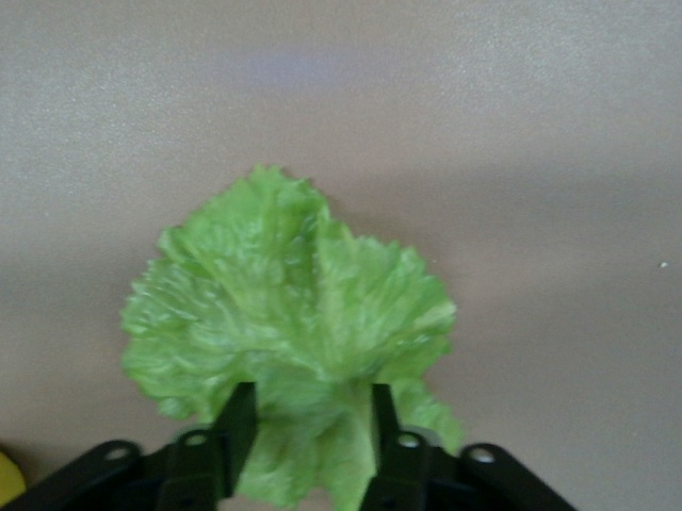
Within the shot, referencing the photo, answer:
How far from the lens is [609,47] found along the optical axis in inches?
5.75

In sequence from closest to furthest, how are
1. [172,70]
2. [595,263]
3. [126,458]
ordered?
[126,458]
[172,70]
[595,263]

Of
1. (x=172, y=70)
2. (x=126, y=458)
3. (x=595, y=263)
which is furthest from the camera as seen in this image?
(x=595, y=263)

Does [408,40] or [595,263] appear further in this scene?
[595,263]

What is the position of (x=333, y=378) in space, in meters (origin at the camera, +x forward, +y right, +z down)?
(0.153, -0.004, 0.045)

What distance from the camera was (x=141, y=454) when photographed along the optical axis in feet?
0.365

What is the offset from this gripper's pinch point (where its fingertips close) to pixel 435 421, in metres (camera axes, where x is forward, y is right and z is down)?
(0.003, 0.048, 0.007)

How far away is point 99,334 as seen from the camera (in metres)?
0.164

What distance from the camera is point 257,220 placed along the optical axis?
0.142 metres

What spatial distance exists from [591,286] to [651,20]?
9.8 centimetres

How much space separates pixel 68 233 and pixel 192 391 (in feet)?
0.248

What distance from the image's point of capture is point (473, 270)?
0.163 m

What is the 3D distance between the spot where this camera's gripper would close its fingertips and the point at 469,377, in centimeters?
6.5

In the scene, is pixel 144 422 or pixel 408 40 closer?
pixel 408 40

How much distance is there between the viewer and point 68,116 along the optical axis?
14.5cm

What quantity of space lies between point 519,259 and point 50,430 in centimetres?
20.7

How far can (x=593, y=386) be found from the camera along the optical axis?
17.6cm

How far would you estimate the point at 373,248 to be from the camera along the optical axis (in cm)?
14.4

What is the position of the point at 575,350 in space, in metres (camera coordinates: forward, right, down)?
(0.172, 0.098, 0.039)

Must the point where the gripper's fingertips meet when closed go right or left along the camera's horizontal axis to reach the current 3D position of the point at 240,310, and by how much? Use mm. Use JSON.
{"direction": "left", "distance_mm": 26}

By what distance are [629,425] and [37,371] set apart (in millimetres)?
253

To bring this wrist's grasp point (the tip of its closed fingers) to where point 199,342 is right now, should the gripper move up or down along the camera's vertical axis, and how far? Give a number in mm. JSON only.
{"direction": "up", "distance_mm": 28}

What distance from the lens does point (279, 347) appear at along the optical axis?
0.496 ft

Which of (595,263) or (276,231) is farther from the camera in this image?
(595,263)

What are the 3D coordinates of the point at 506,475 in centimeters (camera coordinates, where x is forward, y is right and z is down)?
(9.9, 4.0, 5.3)

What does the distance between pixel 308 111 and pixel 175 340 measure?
9.7 cm

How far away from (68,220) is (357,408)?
129 millimetres
